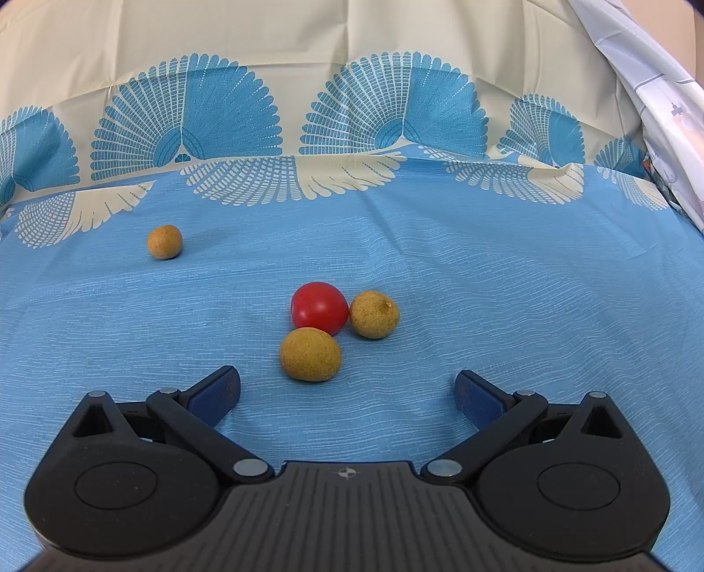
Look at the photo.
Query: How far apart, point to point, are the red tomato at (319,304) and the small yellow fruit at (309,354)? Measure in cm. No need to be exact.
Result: 3 cm
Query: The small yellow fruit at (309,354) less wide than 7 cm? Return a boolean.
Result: true
